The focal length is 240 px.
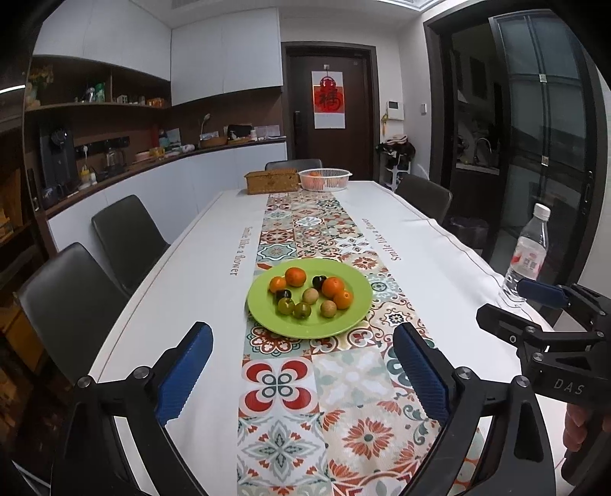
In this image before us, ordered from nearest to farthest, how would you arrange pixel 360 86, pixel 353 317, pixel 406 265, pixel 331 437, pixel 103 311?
1. pixel 331 437
2. pixel 353 317
3. pixel 406 265
4. pixel 103 311
5. pixel 360 86

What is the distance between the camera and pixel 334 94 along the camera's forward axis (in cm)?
201.5

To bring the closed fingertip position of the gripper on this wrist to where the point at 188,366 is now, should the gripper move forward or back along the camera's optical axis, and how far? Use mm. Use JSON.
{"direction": "back", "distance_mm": 45}

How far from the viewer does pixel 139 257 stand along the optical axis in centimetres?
91.2

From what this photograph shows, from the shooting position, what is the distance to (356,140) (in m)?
2.281

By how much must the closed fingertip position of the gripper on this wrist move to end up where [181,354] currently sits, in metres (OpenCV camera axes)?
(-0.050, 0.005, -0.047)

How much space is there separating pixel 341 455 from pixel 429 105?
2.289 meters

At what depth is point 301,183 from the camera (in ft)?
3.724

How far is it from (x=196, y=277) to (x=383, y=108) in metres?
2.412

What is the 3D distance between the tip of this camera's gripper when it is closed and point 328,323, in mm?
234

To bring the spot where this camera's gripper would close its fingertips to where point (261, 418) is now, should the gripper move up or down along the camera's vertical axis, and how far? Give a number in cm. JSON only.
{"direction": "down", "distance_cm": 15.5}

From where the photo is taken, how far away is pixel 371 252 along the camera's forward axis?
0.555m

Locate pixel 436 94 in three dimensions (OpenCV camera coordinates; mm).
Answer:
(1118, -1379, 1361)

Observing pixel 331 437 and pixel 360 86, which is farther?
pixel 360 86

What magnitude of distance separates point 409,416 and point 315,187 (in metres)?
1.008

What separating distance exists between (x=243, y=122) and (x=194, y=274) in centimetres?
197.1

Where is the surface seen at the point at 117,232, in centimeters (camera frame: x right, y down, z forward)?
(-83.2, -12.2, 81.1)

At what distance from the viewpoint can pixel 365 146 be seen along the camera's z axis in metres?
2.315

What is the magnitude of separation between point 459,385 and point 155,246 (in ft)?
4.189

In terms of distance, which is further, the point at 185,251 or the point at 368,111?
the point at 368,111

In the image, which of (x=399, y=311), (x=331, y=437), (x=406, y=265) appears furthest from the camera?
(x=406, y=265)

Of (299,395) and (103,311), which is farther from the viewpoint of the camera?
(103,311)

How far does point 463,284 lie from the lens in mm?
423

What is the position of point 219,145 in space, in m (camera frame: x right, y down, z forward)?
(-0.744, -1.012, 1.829)

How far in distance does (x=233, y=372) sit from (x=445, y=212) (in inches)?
30.72

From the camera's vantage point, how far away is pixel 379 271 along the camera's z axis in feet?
1.593

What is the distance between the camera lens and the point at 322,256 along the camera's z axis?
1.803 ft
